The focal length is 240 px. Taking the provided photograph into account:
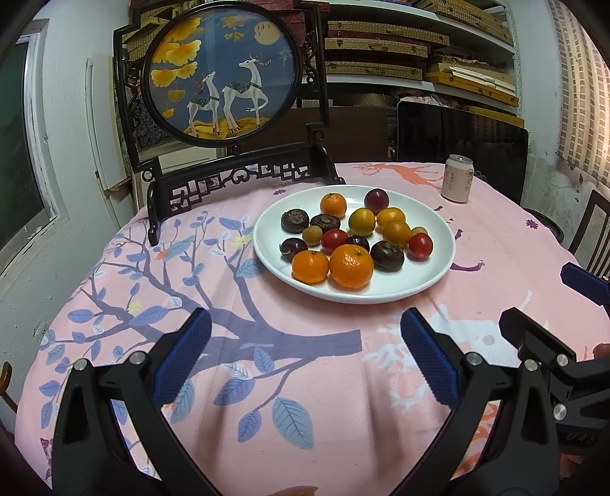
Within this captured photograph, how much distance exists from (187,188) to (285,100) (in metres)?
0.259

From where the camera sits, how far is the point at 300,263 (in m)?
0.235

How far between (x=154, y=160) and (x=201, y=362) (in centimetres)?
36.6

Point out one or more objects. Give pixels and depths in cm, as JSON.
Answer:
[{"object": "white plate", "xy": [431, 281], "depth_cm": 19.6}, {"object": "pink drink can", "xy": [458, 178], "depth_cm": 38.5}]

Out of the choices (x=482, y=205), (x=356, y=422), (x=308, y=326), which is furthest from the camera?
(x=482, y=205)

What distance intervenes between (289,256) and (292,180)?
0.273m

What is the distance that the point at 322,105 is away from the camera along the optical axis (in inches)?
17.20

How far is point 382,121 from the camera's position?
1.038 m

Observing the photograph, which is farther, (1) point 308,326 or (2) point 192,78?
(2) point 192,78

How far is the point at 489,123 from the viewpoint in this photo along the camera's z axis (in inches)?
34.84

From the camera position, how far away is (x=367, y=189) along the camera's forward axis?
1.271 feet

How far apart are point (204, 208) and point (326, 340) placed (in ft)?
1.148

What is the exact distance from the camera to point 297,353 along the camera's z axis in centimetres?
18.6

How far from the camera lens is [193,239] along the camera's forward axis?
346mm

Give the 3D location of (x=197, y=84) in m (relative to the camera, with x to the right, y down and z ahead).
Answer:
(-0.191, -0.280, 0.315)

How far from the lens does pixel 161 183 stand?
378mm

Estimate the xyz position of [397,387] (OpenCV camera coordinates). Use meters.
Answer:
(0.073, 0.115, 0.149)

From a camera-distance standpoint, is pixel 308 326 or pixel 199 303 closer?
pixel 308 326
